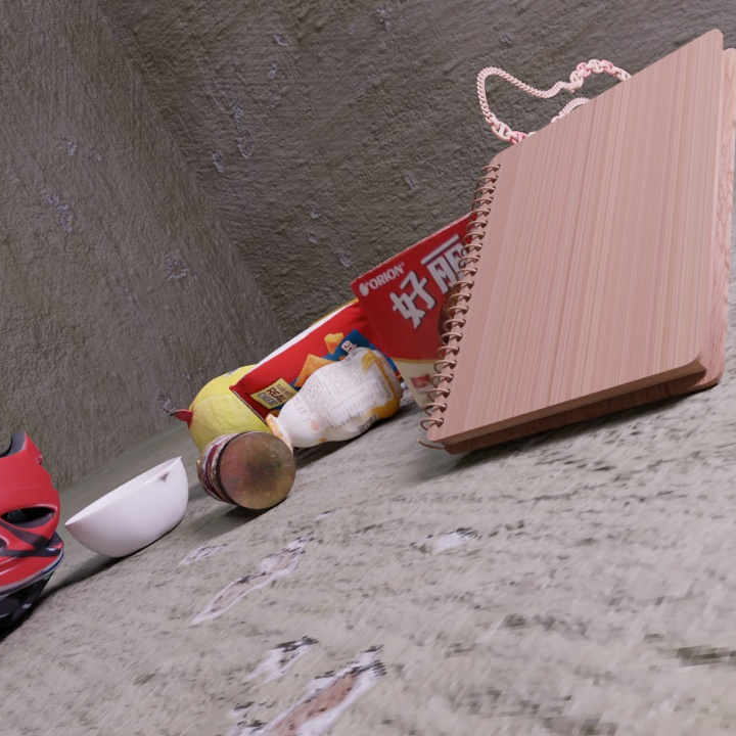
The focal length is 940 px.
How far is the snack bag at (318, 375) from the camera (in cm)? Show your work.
Opposite edges: (234, 393), (367, 317)
True span: about 13.2 cm
Span in pixels = sqrt((367 - 234)^2 + (393 - 317)^2) = 153 px
Distance from the camera = focal length * true span / span in pixels = 940 * 13.2 / 153 = 81.1 cm
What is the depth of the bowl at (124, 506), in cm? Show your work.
Opposite edges: (75, 540), (187, 474)
True span: about 11.5 cm
Span in pixels = sqrt((187 - 75)^2 + (540 - 474)^2) = 130 px
Distance from the camera = focal length * true span / span in pixels = 940 * 11.5 / 130 = 83.2 cm
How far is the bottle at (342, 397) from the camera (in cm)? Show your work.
Opposite edges: (276, 436), (393, 369)
True span: about 10.8 cm
Span in pixels = sqrt((393 - 276)^2 + (436 - 369)^2) = 135 px
Distance from the camera = focal length * true span / span in pixels = 940 * 10.8 / 135 = 75.2 cm
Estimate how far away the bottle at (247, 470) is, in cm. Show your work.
Opposite edges: (197, 470), (296, 470)
True span: about 7.5 cm
Span in pixels = 296 - 197 = 99 px
Distance from the camera = focal length * true span / span in pixels = 940 * 7.5 / 99 = 71.2 cm
